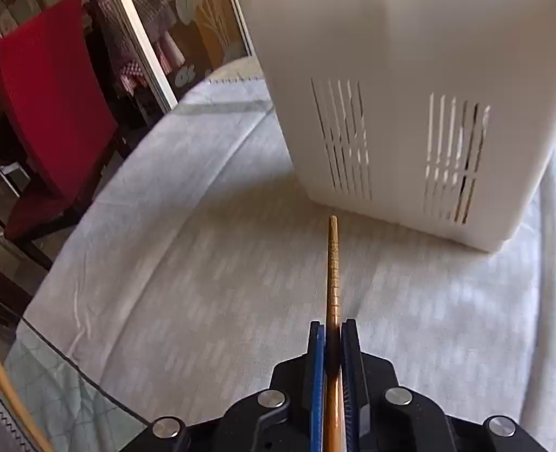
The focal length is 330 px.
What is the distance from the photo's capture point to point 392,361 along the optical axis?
14.6 cm

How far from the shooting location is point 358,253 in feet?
0.620

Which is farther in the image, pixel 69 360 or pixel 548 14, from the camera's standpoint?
pixel 69 360

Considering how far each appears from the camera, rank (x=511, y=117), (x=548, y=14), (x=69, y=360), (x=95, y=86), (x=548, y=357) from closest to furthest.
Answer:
1. (x=548, y=14)
2. (x=511, y=117)
3. (x=548, y=357)
4. (x=69, y=360)
5. (x=95, y=86)

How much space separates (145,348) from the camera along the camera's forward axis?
18.9cm

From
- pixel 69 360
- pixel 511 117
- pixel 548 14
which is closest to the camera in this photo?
pixel 548 14

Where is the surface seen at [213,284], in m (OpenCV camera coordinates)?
(-0.041, 0.035, 0.205)

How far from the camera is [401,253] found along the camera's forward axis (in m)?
0.181

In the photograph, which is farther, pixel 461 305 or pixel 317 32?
pixel 461 305

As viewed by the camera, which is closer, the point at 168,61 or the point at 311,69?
the point at 311,69

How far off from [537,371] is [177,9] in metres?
1.173

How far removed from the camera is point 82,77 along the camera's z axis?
0.908m

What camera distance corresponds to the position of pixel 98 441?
0.156 meters

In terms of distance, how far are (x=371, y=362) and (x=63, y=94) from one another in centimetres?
111.5

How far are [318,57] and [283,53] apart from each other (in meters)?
0.017

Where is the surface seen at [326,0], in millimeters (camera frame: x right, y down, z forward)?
(14, -83, 101)

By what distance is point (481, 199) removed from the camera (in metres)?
0.136

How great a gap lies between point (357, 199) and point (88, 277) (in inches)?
8.65

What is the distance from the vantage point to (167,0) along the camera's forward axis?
845 millimetres

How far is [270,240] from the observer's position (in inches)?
8.38

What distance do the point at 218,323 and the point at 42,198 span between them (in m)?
1.102

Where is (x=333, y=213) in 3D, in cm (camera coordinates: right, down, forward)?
(3.5, -0.8, 21.2)

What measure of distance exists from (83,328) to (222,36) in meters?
1.298
